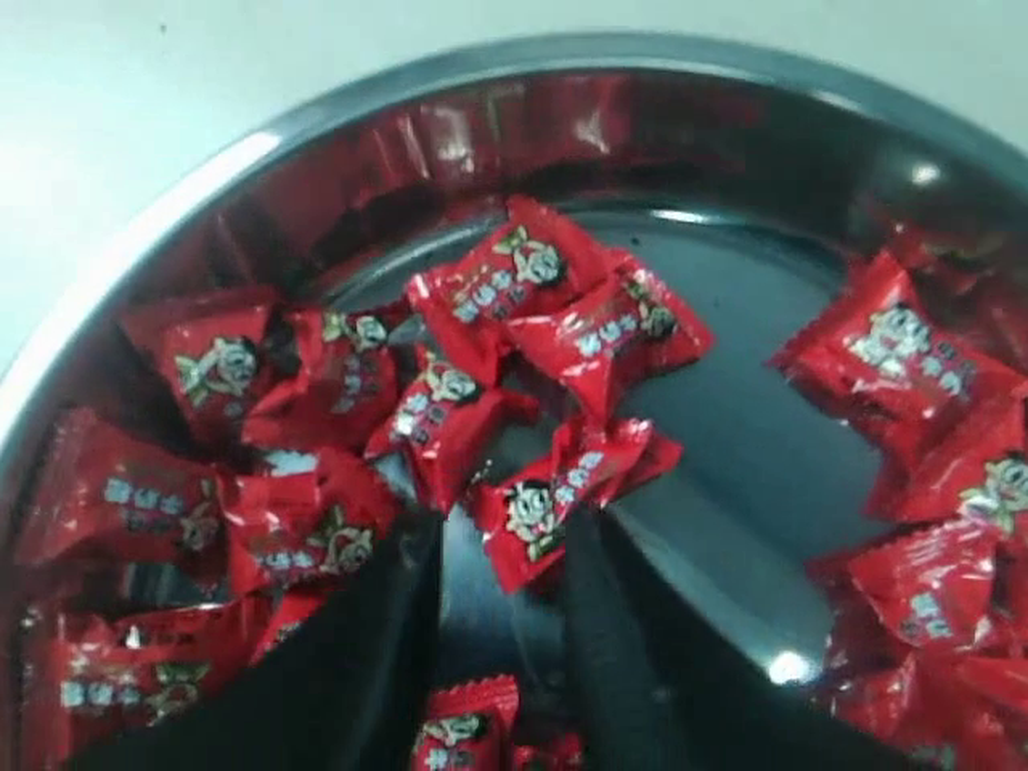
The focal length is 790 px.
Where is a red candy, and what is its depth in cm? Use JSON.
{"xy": [540, 261], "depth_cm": 16.5}
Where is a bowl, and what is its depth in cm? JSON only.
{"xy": [744, 167], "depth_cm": 16.9}
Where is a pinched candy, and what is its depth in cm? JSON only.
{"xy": [469, 718], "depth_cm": 14.0}
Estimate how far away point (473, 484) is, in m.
0.155
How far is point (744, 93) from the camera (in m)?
0.153
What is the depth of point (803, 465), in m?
0.168
